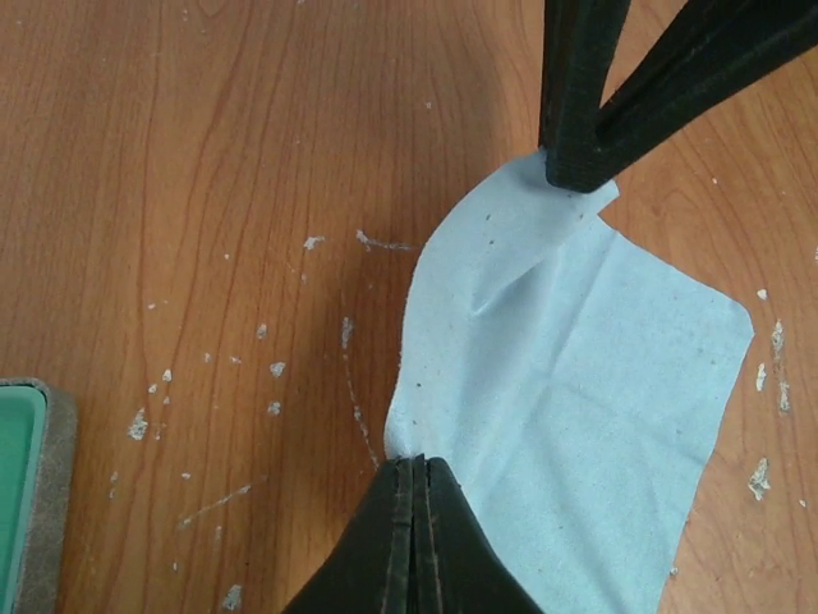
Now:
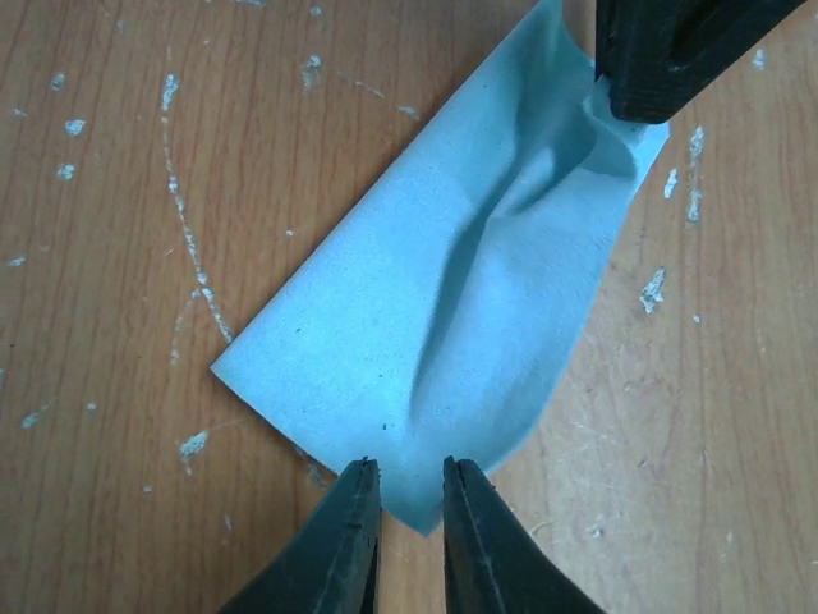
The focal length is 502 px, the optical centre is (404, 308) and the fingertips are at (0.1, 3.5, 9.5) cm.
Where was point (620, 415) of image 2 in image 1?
[749, 601]
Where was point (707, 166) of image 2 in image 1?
[790, 358]
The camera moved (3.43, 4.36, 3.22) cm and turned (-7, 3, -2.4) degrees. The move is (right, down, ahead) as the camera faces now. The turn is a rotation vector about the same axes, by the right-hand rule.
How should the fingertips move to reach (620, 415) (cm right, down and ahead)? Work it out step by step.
In image 1: (749, 601)
Lens distortion: small
Without the rotation = (749, 601) rotated by (7, -3, 2.4) degrees = (683, 528)
Parallax in y = 528 - 415 = 113 px
Pixels from centre = 528 - 308 = 220 px
Depth = (focal length × move down - pixels from centre × move ahead) / parallax = (502 × 4.36 - 220 × 3.22) / 113 = (2188.72 - 708.4) / 113 = 1480.32 / 113 = 13.1 cm
Right of the camera = (x - centre x) × depth / focal length = (620 - 404) × 13.1 / 502 = 5.6 cm
Down from the camera = (y - centre y) × depth / focal length = (415 - 308) × 13.1 / 502 = 2.8 cm
Offset = (right, down, depth) - fingertips = (5.6, 2.8, 13.1) - (0.1, 3.5, 9.5) = (5.5, -0.7, 3.6) cm
Between the fingers? no
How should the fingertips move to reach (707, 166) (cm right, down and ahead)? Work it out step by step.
In image 1: (790, 358)
Lens distortion: small
Without the rotation = (790, 358) rotated by (7, -3, 2.4) degrees = (746, 311)
Parallax in y = 311 - 166 = 145 px
Pixels from centre = 311 - 308 = 3 px
Depth = (focal length × move down - pixels from centre × move ahead) / parallax = (502 × 4.36 - 3 × 3.22) / 145 = (2188.72 - 9.66) / 145 = 2179.06 / 145 = 15.0 cm
Right of the camera ≈ 9.2 cm
Down from the camera ≈ -4.3 cm
Offset = (right, down, depth) - fingertips = (9.2, -4.3, 15.0) - (0.1, 3.5, 9.5) = (9.1, -7.8, 5.5) cm
Between the fingers? no
